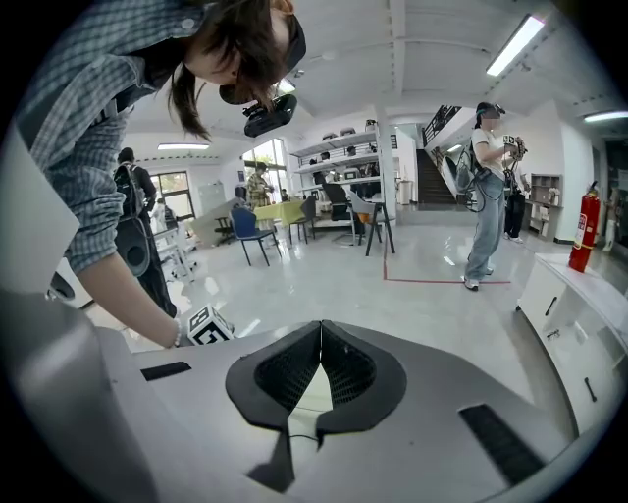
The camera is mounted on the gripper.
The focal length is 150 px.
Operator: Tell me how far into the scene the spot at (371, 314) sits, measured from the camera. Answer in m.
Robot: 0.935 metres
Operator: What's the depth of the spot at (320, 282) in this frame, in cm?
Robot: 141.5 centimetres
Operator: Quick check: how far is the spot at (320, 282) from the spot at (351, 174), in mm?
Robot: 2329 millimetres
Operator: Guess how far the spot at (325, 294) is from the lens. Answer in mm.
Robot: 1235 millimetres
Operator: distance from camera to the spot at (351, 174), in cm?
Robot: 272.1 centimetres
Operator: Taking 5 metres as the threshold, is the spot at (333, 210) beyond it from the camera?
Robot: No
